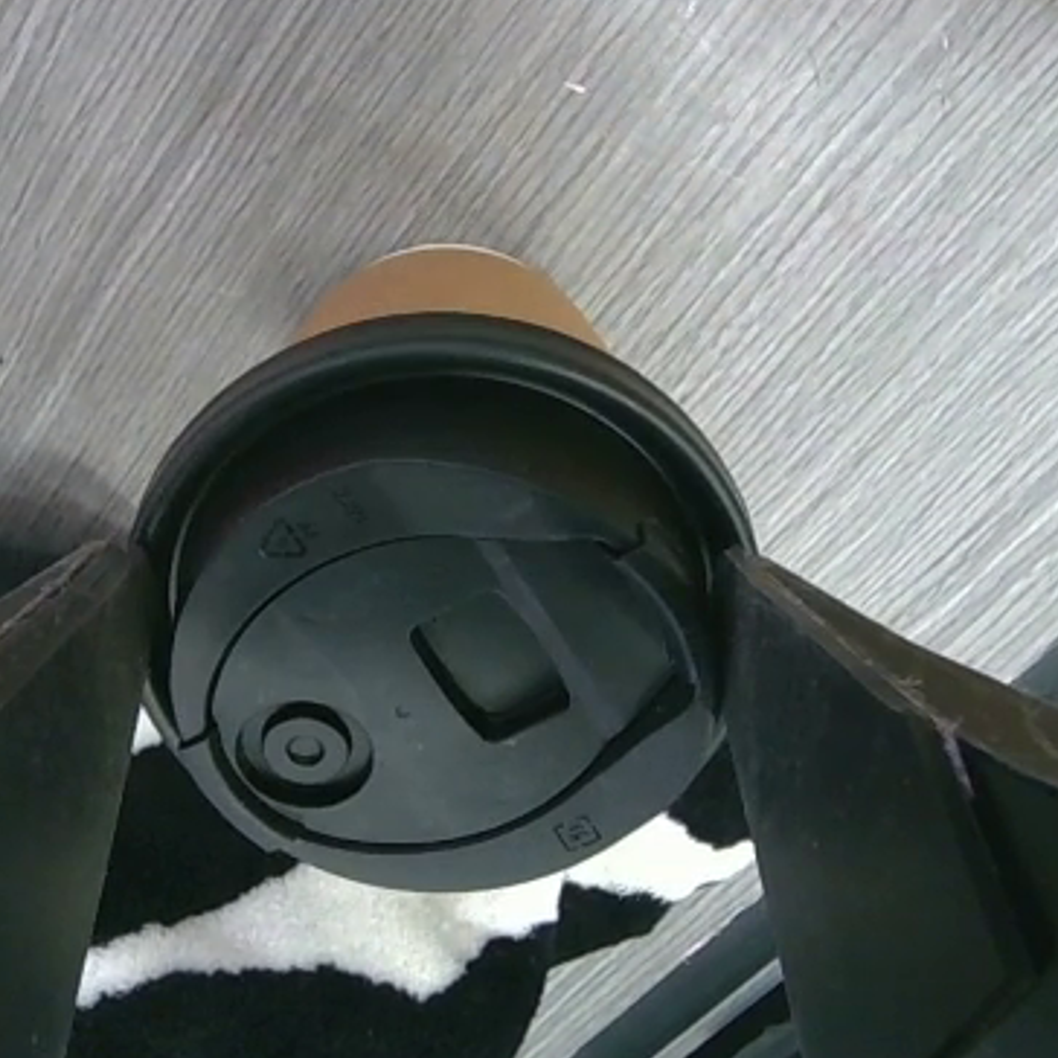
Question: the black lid how wide
(1) 140 millimetres
(2) 71 millimetres
(3) 274 millimetres
Answer: (2)

Question: How far away from the viewer does the black lid sit?
(1) 246 millimetres
(2) 136 millimetres
(3) 444 millimetres
Answer: (2)

